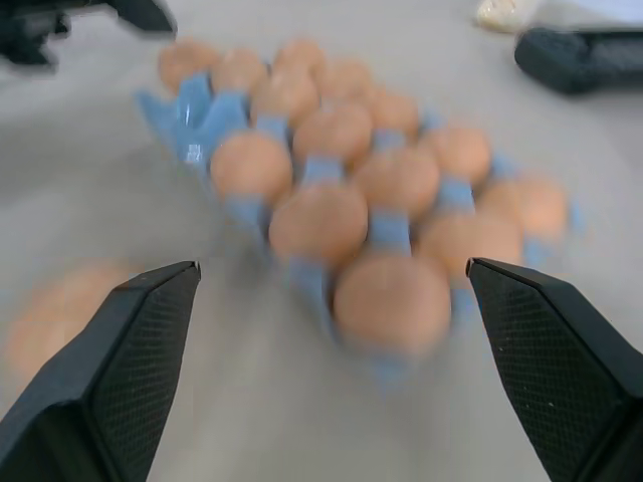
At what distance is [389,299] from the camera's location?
5.65 inches

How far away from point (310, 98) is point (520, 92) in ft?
0.734

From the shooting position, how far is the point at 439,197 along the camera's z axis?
0.641 feet

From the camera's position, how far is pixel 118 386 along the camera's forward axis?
61mm

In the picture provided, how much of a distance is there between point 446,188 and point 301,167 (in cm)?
7.5

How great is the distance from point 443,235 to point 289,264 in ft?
0.216

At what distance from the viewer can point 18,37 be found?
0.647 feet

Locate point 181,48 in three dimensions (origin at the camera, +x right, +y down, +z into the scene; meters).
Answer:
(-0.098, -0.141, 0.289)

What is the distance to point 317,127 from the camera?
0.697 ft

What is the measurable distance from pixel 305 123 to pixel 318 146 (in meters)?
0.020

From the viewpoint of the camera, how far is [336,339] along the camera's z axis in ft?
0.549

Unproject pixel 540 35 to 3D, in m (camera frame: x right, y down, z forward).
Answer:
(0.214, -0.195, 0.372)

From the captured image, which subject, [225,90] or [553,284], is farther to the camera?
[225,90]

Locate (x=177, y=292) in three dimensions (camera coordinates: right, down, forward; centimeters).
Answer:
(-3.0, 1.2, 8.7)

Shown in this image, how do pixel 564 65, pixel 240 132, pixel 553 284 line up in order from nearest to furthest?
pixel 553 284 < pixel 240 132 < pixel 564 65

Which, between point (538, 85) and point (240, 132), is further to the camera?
point (538, 85)

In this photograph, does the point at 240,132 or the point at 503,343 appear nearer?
the point at 503,343

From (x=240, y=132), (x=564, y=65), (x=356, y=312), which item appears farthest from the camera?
(x=564, y=65)

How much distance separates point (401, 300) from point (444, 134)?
0.118 metres

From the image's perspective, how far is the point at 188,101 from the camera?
0.255m

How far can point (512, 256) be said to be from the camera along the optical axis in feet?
0.538

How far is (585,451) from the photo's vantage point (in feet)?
0.198

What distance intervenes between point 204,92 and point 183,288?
20.7 cm
